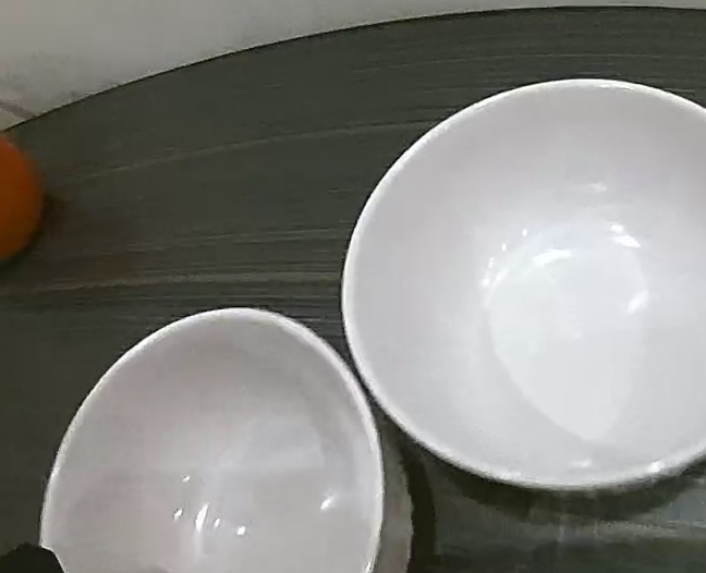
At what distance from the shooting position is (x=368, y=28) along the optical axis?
0.321 meters

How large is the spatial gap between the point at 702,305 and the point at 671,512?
0.058 meters

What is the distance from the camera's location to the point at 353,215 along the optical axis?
0.848ft

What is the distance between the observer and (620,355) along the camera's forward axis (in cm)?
17.9

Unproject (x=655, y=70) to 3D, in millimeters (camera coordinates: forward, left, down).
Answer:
(238, -113, -92)

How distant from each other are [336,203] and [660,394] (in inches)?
5.74

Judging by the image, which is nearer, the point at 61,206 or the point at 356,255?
the point at 356,255

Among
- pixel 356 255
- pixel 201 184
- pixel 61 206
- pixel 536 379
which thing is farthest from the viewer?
pixel 61 206

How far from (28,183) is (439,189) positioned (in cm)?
26.2

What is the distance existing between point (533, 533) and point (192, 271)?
0.583ft

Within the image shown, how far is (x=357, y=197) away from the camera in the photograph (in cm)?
26.2

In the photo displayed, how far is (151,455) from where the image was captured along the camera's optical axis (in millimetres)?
192

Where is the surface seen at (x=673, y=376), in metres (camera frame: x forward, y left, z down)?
(0.168, -0.087, 0.021)

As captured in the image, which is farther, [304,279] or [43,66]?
[43,66]

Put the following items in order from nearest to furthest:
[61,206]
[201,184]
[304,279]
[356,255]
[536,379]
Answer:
[356,255], [536,379], [304,279], [201,184], [61,206]

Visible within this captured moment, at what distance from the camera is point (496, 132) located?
6.82 inches

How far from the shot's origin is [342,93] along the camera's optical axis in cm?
30.0

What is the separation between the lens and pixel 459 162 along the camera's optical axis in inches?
6.87

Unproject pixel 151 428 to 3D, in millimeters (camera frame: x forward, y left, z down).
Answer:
(191, 60, 40)

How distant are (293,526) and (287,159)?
0.534 ft

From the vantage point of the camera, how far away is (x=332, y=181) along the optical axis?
27.3 cm

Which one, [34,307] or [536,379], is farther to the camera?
[34,307]

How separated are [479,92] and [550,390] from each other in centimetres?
13.9
